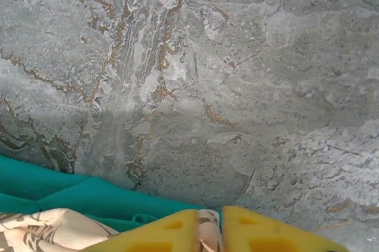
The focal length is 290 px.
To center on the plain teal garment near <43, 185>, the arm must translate left.
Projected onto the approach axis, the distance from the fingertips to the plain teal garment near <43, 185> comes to 5.6 cm.
